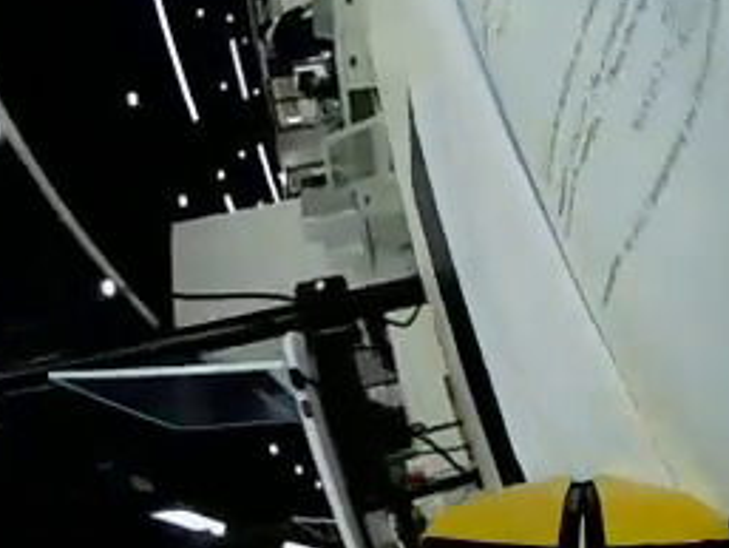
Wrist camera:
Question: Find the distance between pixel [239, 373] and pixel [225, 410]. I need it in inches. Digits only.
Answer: 7.2

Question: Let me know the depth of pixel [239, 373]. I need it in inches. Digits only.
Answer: 20.2

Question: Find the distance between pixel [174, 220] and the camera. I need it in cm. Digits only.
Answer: 524.9

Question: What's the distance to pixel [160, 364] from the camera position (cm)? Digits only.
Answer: 56.4

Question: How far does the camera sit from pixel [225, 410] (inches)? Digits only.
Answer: 26.5

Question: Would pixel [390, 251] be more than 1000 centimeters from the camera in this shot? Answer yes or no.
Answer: no

